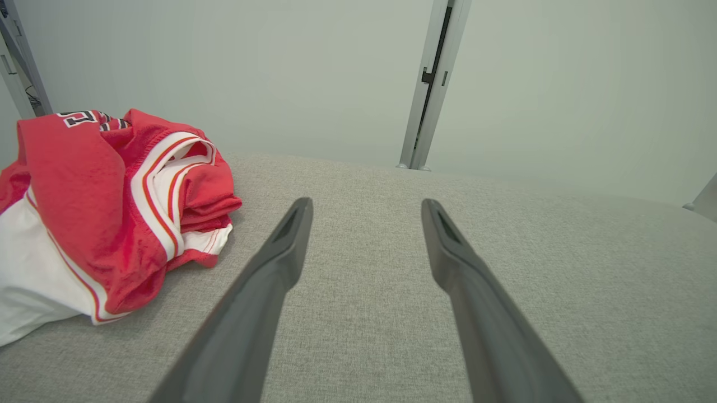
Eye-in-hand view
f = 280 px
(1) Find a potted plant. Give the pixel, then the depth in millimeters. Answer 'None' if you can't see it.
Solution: None
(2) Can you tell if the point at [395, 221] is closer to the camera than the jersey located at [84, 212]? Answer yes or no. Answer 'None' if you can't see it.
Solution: No
